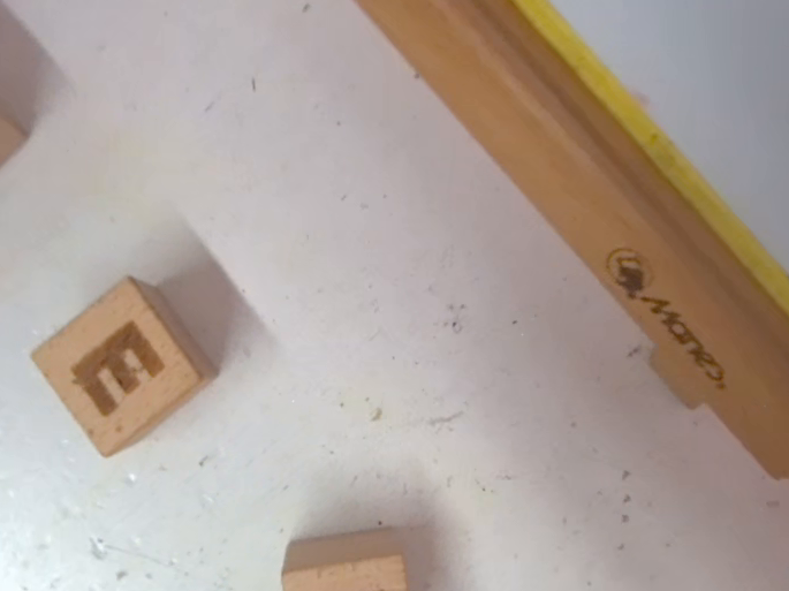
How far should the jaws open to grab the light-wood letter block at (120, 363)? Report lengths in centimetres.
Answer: 3.2
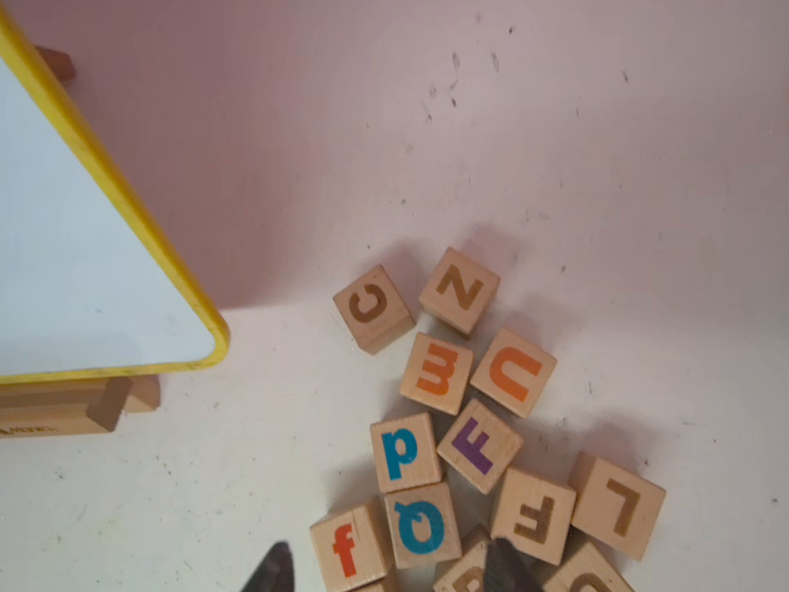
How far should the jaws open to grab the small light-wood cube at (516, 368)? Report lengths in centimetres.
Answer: 2.9
